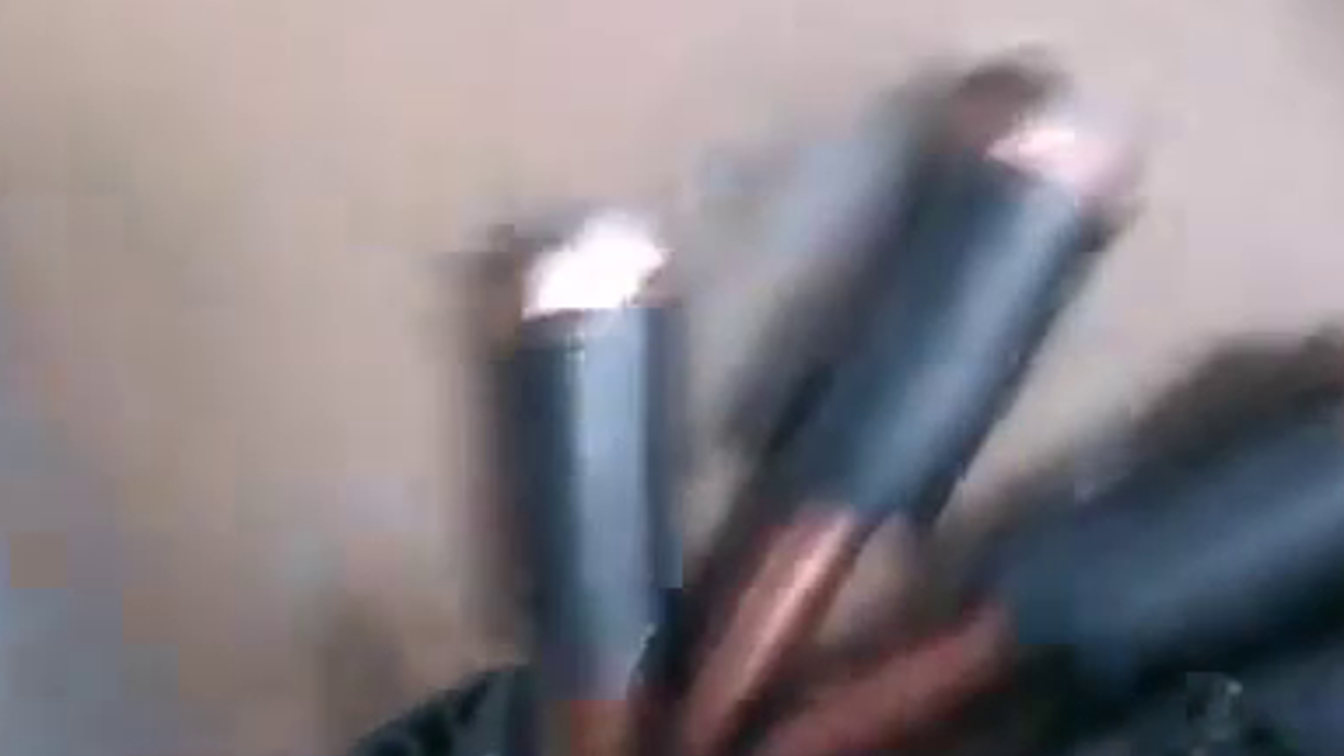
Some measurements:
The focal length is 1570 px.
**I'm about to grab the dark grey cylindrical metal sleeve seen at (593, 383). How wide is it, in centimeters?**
1.6

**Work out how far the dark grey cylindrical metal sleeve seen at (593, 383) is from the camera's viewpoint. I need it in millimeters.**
148

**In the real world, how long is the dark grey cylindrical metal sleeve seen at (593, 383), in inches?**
1.4

